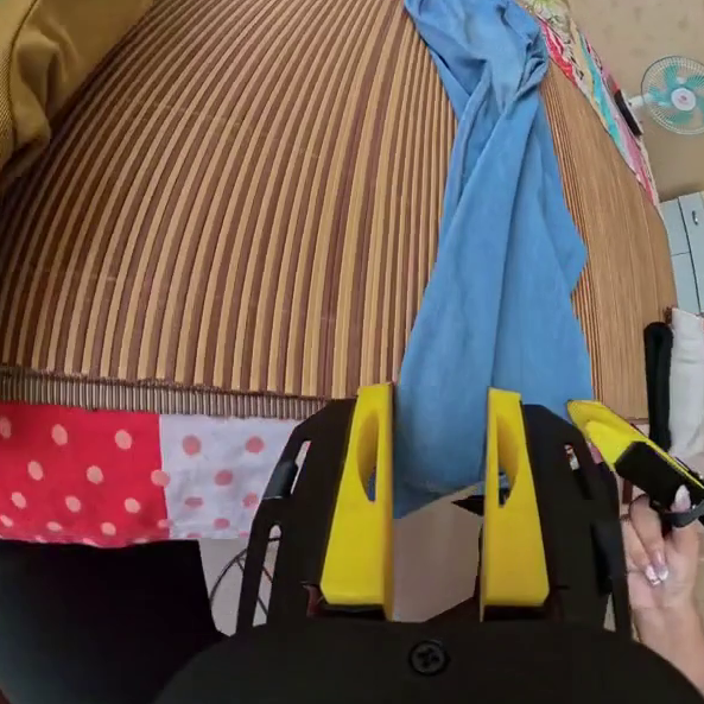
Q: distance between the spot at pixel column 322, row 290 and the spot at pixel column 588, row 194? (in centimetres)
68.9 centimetres

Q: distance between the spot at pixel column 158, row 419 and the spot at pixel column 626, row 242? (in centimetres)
103.3 centimetres

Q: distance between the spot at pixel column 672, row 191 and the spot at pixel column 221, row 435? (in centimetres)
323.9 centimetres

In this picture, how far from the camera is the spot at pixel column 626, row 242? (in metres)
0.683 metres

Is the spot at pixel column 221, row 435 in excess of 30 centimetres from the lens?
no

